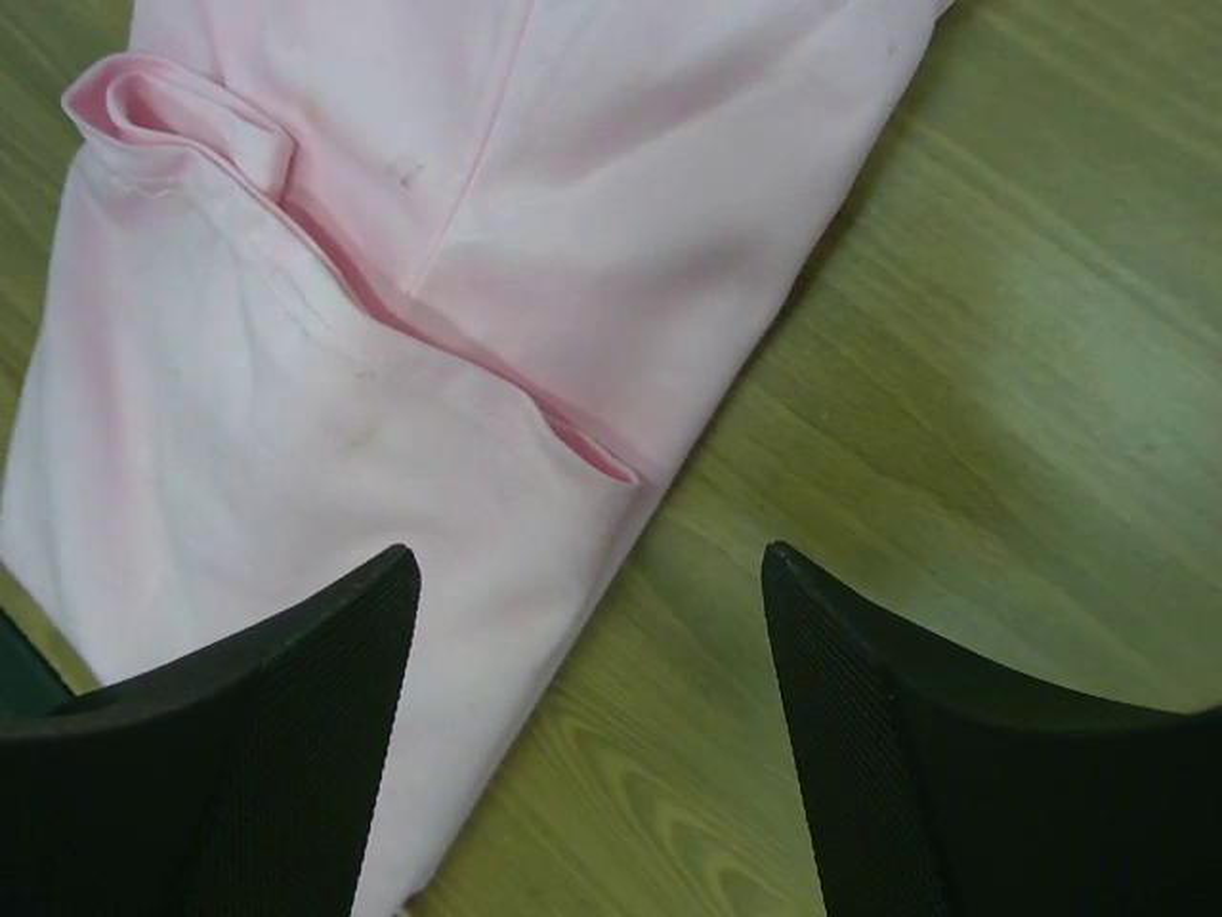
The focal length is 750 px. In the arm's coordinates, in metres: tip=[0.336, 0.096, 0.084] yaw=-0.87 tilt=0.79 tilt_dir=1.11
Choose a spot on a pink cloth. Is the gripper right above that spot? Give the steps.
Pink cloth: at (422, 276)
Spot straight below the gripper: (687, 494)
Offset right in the picture ≈ -0.071 m
Offset up in the picture ≈ 0.061 m
Picture right, in the arm's axes = (cos(yaw), sin(yaw)) = (cos(-0.87), sin(-0.87)) = (0.645, -0.764)
Picture up, in the arm's axes = (-sin(yaw), cos(yaw)) = (0.764, 0.645)
Move = offset right × picture right + offset up × picture up = -0.071 × (0.645, -0.764) + 0.061 × (0.764, 0.645) = (0.001, 0.094) m
New position = tip + move = (0.336, 0.096) + (0.001, 0.094) = (0.337, 0.190) m
Distance to move = √(0.001² + 0.094²) = 0.094 m
Lined up (within 0.02 m)? 0.094 ≥ 0.02, so no
